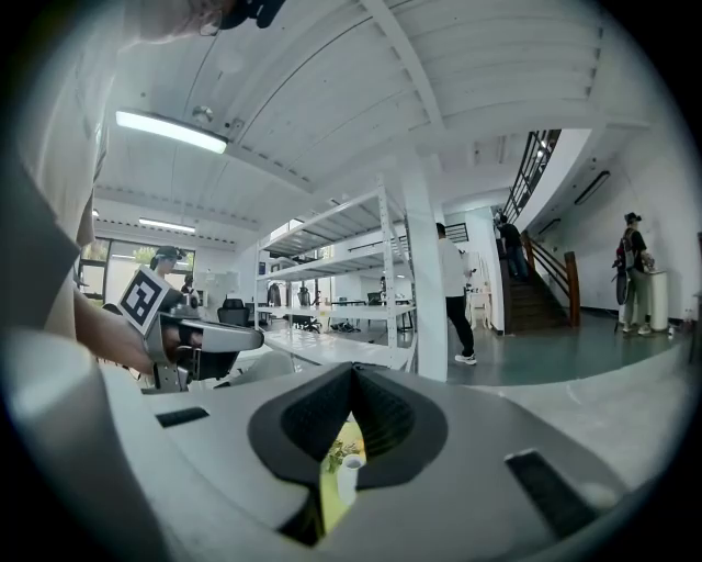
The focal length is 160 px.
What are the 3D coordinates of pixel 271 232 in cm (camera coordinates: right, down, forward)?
(-178.6, -100.4, 341.3)

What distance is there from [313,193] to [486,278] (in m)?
3.857

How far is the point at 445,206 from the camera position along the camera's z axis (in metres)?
6.945

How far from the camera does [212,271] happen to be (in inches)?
161.28

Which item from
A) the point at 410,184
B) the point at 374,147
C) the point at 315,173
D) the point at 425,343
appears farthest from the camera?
the point at 315,173

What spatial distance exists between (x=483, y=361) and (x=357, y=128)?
3034 millimetres

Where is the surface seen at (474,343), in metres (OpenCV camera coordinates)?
(1.969, 1.057, 2.201)

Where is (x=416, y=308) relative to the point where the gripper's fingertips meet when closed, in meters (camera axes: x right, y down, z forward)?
(0.545, 0.212, 1.210)

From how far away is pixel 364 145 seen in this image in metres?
1.722

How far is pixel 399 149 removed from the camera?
1511 mm

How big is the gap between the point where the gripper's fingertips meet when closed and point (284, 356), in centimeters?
104.4

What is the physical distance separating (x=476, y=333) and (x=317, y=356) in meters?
3.046

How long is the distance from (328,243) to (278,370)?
1.640 meters

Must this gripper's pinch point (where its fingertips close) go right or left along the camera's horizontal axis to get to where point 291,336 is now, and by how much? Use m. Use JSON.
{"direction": "left", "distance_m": 0.801}

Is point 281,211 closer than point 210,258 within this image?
Yes

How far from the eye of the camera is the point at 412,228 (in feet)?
4.560

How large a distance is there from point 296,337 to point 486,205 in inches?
359.33

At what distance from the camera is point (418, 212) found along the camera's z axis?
1.373 m

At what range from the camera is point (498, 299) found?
2.338m

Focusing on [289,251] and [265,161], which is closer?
[265,161]

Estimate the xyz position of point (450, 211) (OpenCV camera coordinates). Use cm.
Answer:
(462.5, -309.6, 681.2)

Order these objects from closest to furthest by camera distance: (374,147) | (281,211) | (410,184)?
(410,184) → (374,147) → (281,211)

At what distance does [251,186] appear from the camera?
2.248 meters

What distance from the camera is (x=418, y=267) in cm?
133.8

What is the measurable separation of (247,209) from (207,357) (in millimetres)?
3634

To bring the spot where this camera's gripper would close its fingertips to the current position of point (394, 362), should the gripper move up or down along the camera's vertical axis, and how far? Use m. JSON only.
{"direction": "down", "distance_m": 0.472}

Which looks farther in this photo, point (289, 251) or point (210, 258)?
point (210, 258)
